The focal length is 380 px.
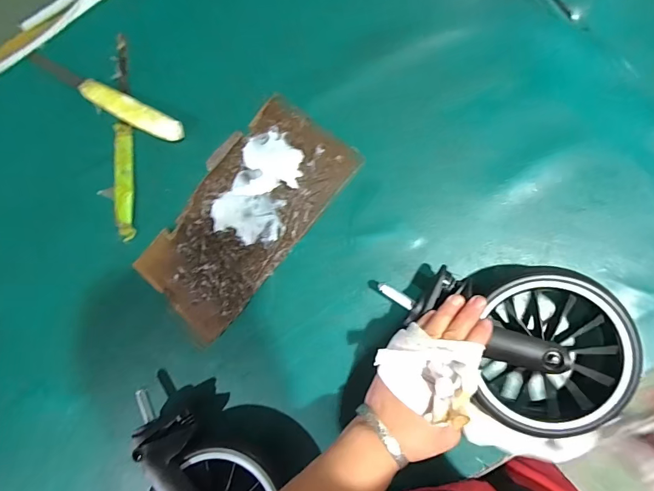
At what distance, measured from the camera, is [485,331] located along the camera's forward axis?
1.188 ft

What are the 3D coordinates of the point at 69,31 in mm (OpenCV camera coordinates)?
(-372, -309, 547)

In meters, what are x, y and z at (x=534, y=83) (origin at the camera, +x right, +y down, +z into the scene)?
(0.244, -0.191, 0.446)

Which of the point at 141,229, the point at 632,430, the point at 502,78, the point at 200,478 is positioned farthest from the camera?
the point at 141,229

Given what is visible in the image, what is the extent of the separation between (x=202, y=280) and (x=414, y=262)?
0.265 m

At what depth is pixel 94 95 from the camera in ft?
1.683

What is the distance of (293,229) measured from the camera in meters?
0.474

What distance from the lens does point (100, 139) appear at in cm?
64.8

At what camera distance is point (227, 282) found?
47.5 cm

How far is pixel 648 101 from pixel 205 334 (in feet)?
1.896

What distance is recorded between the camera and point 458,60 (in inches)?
18.05

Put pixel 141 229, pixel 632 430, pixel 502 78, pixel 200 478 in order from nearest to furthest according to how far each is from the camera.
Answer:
pixel 632 430, pixel 200 478, pixel 502 78, pixel 141 229

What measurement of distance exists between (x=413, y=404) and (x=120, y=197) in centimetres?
43.9

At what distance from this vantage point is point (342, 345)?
0.455 meters

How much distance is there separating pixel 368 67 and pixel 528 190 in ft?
0.810

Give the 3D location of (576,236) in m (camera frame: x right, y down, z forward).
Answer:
(0.285, -0.011, 0.431)

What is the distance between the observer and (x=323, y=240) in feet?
1.547

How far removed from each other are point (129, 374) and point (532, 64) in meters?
0.629

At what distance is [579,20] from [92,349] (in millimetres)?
746

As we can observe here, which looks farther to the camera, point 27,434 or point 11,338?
point 11,338

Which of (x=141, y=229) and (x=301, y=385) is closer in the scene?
(x=301, y=385)

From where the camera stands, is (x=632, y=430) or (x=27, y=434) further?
(x=27, y=434)

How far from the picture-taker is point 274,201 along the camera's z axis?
48.1 cm
